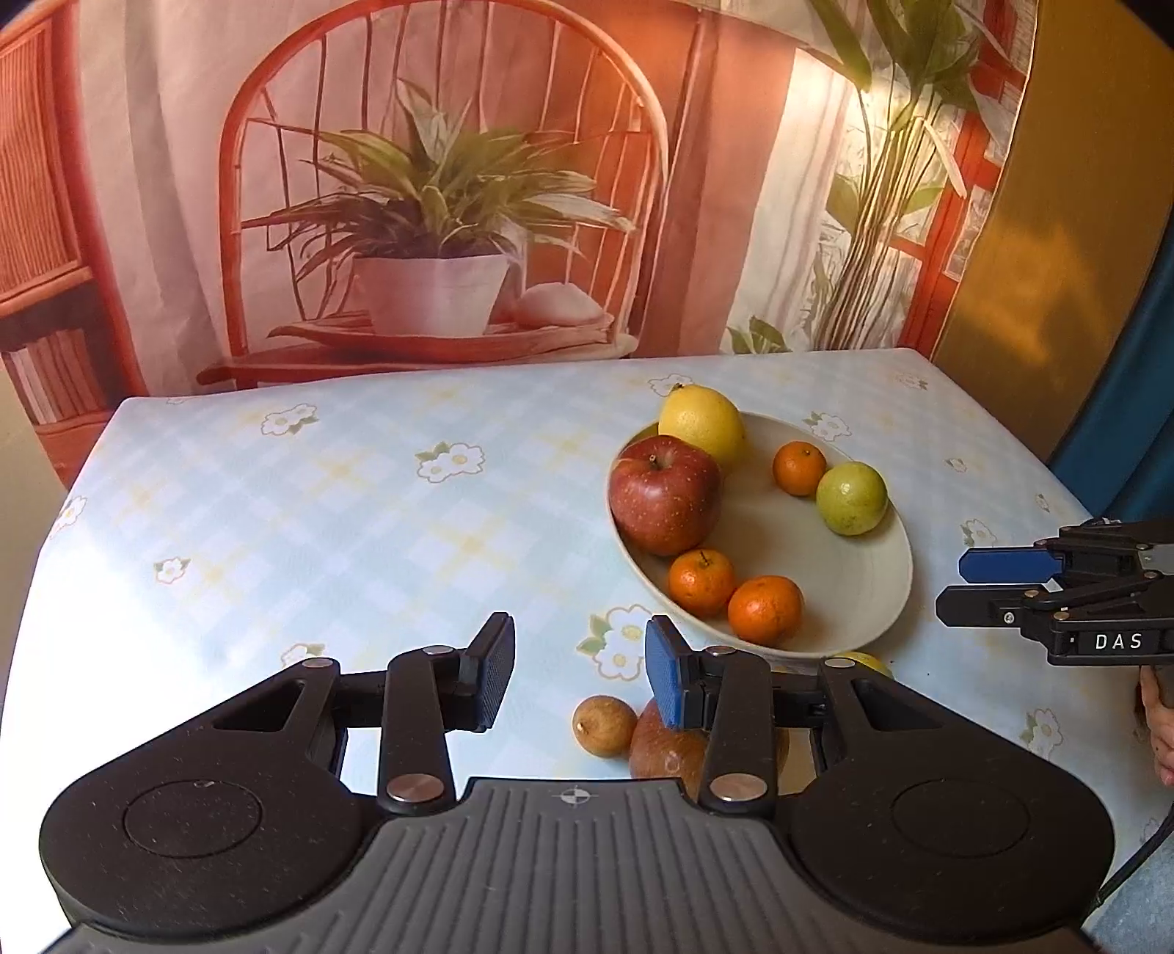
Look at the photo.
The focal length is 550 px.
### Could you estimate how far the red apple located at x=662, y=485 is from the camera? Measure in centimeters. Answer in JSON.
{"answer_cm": 26.6}

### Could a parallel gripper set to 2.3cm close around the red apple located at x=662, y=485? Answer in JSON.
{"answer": false}

